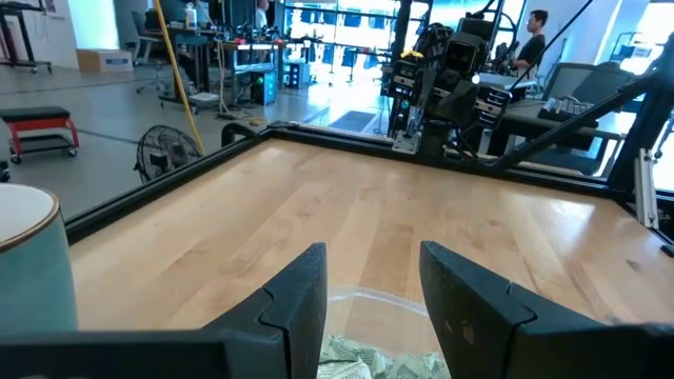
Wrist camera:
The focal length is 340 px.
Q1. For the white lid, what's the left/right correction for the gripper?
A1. Left 0.201 m

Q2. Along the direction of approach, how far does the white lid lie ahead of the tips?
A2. 0.094 m

